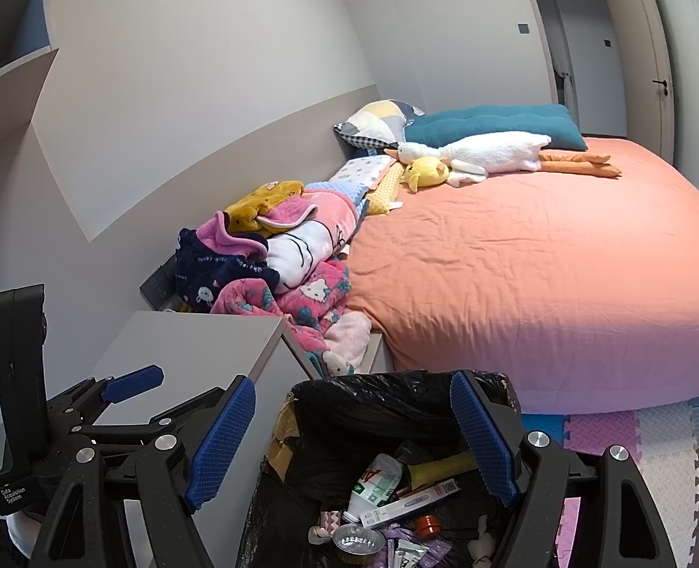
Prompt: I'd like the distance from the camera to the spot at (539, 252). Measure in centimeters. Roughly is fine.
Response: 78 centimeters

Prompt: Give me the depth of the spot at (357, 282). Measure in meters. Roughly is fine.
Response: 0.91 meters

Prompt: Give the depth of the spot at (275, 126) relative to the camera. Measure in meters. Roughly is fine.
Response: 1.17 meters

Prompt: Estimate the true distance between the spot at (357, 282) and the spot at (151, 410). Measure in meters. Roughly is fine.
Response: 0.66 meters

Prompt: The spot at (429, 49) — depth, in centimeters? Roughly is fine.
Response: 198 centimeters

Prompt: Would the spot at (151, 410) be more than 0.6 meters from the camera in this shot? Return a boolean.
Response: false

